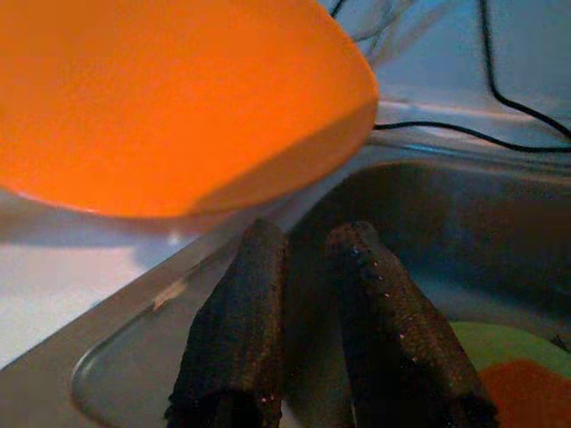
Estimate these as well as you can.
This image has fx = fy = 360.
camera-to-point at [499, 183] distance:
0.373 metres
range to the point at [92, 358]:
0.139 metres
the point at [421, 128] depth:
0.465 metres
